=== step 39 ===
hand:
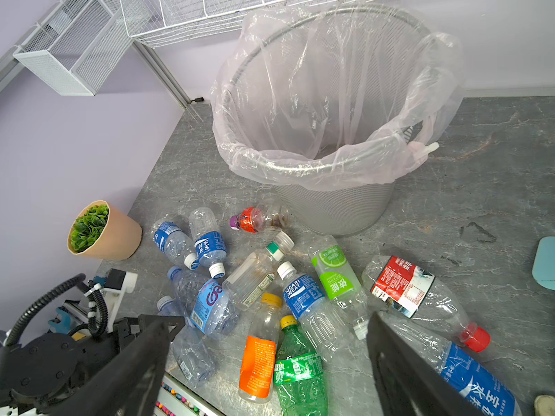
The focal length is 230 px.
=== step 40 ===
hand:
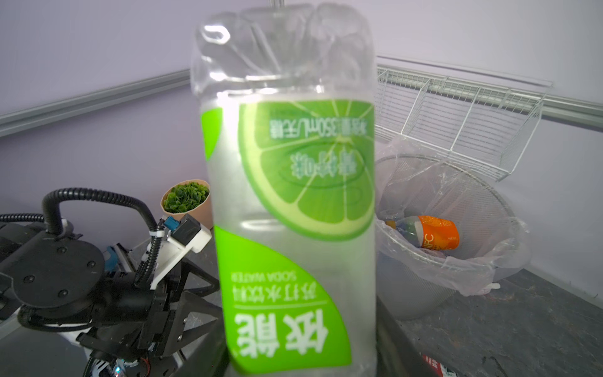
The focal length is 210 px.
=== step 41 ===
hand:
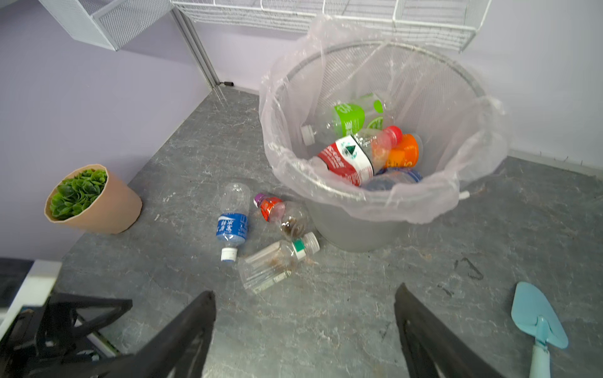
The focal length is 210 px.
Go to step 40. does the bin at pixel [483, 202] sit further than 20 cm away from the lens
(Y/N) Y
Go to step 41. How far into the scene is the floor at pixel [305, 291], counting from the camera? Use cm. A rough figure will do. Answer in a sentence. The floor at pixel [305, 291] appears at a camera distance of 43 cm.
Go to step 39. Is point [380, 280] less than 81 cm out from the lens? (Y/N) Y
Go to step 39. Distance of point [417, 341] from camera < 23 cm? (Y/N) N
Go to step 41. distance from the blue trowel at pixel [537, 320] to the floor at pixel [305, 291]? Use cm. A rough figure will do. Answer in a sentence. In the real scene, the blue trowel at pixel [537, 320] and the floor at pixel [305, 291] are separated by 38 cm, point to point.
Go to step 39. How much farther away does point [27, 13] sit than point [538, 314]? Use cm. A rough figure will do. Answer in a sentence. The extra depth of point [27, 13] over point [538, 314] is 13 cm.
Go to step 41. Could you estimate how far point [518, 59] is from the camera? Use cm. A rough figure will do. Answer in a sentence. The camera is separated from point [518, 59] by 41 cm.
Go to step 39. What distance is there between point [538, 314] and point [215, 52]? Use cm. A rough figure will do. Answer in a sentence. The direct distance between point [538, 314] and point [215, 52] works out to 87 cm.
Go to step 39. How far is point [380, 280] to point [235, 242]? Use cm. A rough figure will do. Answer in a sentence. In the real scene, point [380, 280] and point [235, 242] are separated by 32 cm, point to point.
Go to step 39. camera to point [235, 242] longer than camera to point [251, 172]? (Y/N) Y
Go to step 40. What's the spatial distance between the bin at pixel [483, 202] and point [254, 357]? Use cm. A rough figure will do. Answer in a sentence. The bin at pixel [483, 202] and point [254, 357] are 51 cm apart.
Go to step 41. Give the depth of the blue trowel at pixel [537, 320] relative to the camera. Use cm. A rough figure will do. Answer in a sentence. Along the camera's viewing axis, the blue trowel at pixel [537, 320] is 34 cm out.
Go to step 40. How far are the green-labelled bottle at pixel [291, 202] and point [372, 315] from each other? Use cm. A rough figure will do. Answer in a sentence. The direct distance between the green-labelled bottle at pixel [291, 202] and point [372, 315] works out to 4 cm.
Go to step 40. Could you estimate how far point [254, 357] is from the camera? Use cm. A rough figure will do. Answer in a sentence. The camera is separated from point [254, 357] by 6 cm.
